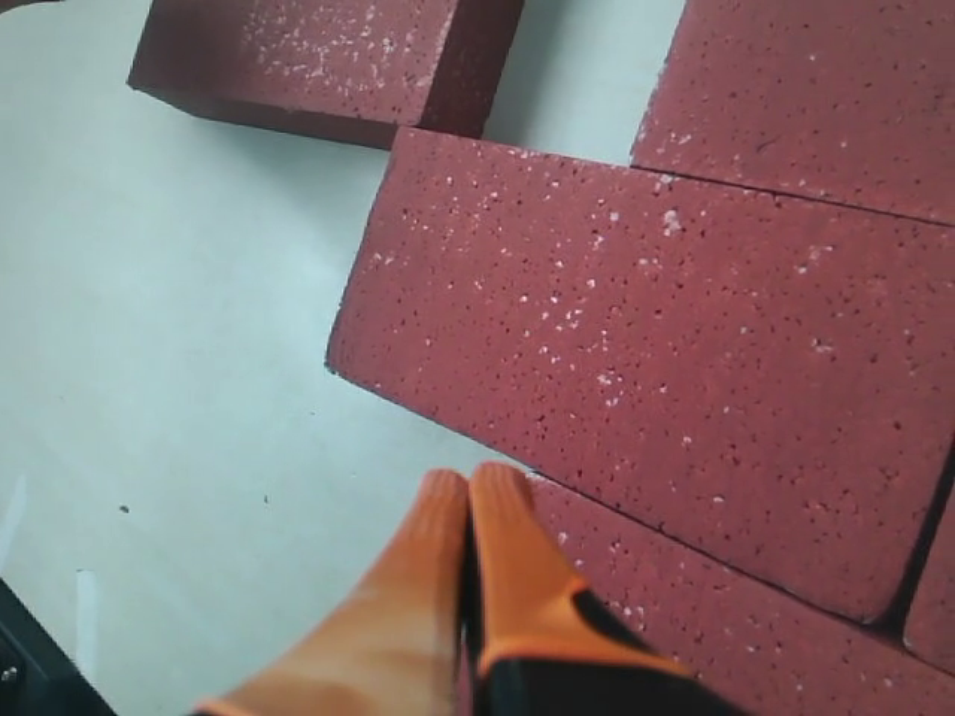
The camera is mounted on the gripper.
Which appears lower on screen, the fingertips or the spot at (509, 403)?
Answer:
The fingertips.
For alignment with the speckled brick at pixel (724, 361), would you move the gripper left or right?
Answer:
Right.
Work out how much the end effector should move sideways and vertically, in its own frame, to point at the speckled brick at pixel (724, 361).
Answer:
84 mm to the right, 24 mm down.
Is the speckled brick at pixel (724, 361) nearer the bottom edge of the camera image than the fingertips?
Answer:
No.
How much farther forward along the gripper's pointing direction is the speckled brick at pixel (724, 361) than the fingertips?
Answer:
Approx. 121 mm.
